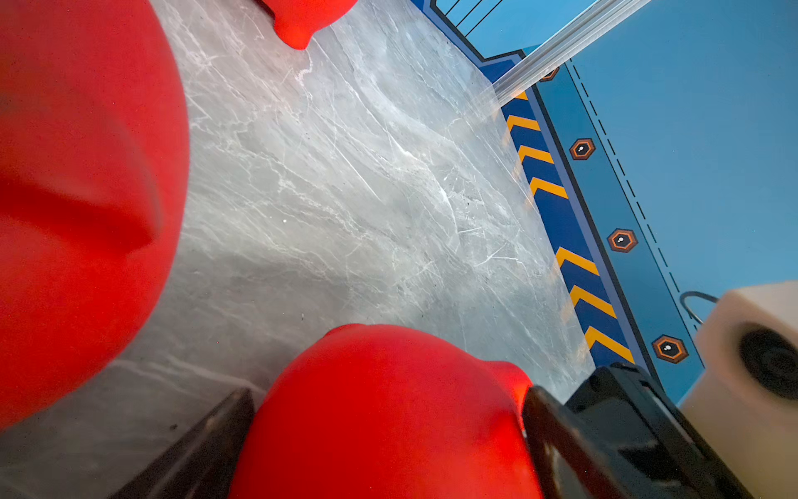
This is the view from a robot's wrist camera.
**Question:** How far back from the lens is the red piggy bank seen at <386, 416>? Use cm. No need to be exact.
**Answer:** 7 cm

